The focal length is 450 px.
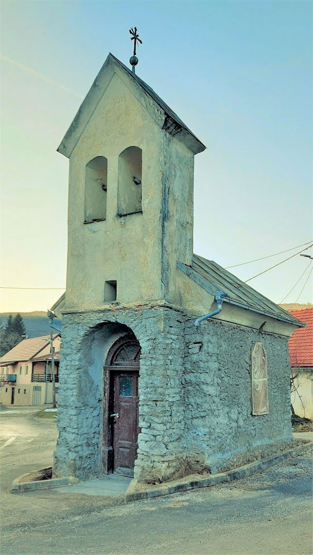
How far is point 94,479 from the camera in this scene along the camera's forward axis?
9.76m

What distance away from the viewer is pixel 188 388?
9.03 metres

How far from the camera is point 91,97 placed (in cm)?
1058

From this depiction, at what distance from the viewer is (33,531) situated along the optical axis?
20.7 feet

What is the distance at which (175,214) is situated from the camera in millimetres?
9633

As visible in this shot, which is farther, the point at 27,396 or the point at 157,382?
the point at 27,396

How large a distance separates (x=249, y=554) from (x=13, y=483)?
5.52m

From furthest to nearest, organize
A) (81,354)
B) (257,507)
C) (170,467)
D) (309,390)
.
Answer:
1. (309,390)
2. (81,354)
3. (170,467)
4. (257,507)

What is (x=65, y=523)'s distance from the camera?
21.7 feet

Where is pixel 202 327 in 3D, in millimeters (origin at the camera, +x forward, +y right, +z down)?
(9125, 924, 1018)

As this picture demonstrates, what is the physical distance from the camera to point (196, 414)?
887cm

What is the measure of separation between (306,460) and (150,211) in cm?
760

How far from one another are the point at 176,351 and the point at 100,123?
554 centimetres

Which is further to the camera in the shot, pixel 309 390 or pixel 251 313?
pixel 309 390

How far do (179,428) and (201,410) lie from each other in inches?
21.5

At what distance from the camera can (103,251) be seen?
9922 mm

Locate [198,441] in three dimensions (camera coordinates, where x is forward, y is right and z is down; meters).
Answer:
(8.74, 0.82, 3.19)

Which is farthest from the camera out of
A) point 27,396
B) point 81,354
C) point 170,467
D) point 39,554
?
point 27,396

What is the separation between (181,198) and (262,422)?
5882mm

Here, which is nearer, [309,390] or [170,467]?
[170,467]

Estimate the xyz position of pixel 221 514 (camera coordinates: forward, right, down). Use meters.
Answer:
(6.75, 0.97, 3.56)

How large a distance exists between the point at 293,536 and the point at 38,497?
185 inches

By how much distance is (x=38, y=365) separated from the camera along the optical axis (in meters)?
46.0
